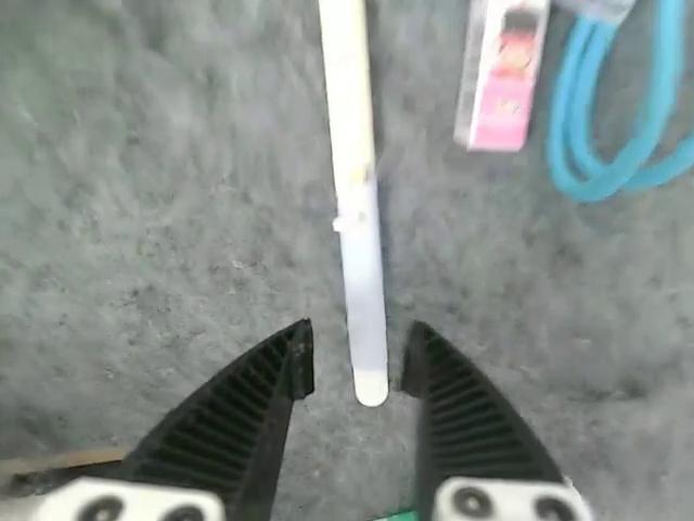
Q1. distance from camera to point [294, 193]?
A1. 0.154 meters

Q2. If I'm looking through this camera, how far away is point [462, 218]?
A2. 0.160 meters

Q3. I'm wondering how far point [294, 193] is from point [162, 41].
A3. 0.057 meters

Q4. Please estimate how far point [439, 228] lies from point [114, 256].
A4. 0.105 meters

